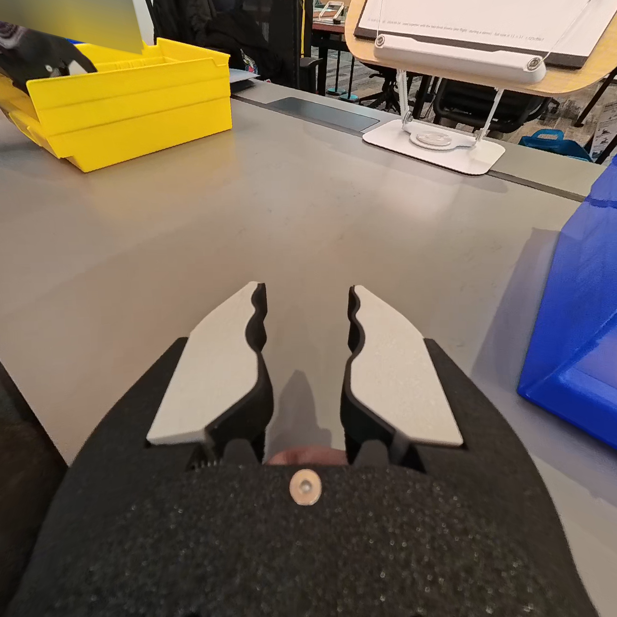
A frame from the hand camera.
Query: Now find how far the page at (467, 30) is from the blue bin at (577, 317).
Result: Approximately 388 millimeters.
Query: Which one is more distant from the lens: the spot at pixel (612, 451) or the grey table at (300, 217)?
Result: The grey table at (300, 217).
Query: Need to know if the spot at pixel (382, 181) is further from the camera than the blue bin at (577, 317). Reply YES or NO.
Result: YES.
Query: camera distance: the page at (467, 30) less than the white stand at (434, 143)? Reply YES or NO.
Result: YES.
